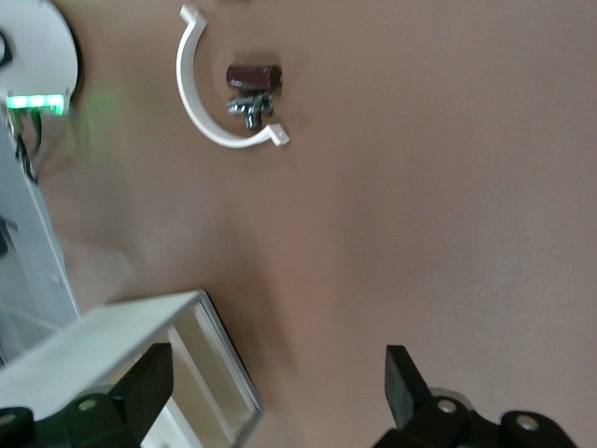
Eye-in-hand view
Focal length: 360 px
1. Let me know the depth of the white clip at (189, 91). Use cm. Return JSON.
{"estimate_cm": 47.4}
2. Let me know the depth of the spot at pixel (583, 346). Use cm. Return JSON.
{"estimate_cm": 38.9}
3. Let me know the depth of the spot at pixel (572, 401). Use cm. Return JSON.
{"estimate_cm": 41.8}
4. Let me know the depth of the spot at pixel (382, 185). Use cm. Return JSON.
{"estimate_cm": 41.9}
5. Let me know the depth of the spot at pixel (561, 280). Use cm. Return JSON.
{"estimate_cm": 37.3}
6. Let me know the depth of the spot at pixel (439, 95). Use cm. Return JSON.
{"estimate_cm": 35.7}
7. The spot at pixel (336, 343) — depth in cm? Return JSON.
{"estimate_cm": 54.8}
